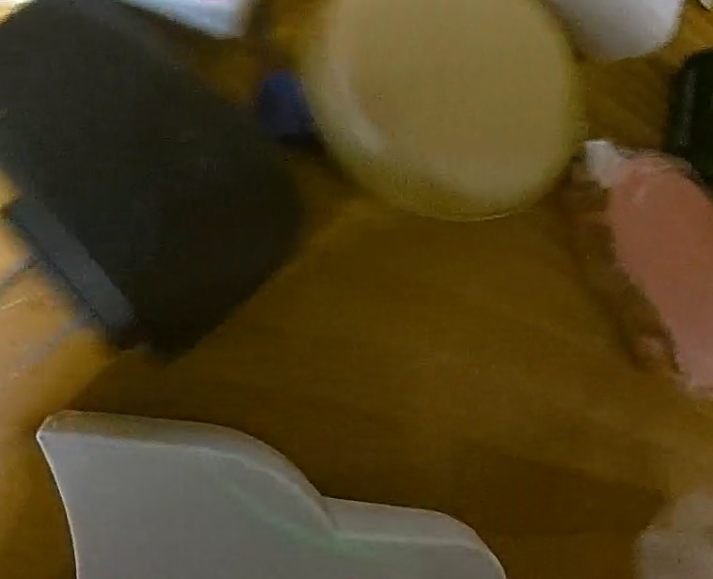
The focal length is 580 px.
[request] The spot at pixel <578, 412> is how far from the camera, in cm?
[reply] 13.7 cm
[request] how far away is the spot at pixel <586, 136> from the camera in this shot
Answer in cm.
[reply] 12.9 cm
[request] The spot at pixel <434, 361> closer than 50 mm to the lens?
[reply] No
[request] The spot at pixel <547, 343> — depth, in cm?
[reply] 13.1 cm
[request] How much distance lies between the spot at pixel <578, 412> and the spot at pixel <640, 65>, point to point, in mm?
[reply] 93 mm
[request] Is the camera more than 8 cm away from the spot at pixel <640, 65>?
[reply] Yes
